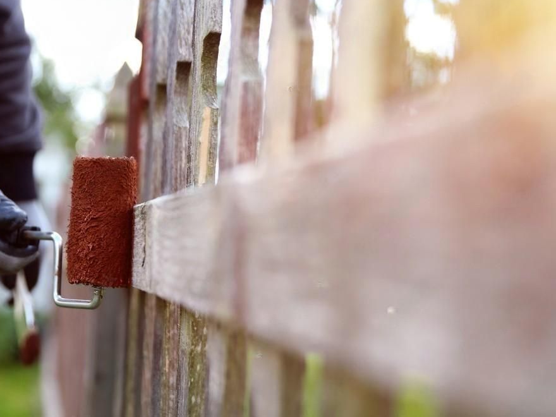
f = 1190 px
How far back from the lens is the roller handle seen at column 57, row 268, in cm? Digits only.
95.6
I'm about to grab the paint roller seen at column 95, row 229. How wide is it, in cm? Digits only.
11.8
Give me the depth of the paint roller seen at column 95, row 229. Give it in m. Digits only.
0.904
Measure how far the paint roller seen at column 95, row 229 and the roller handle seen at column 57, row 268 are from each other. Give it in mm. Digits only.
71
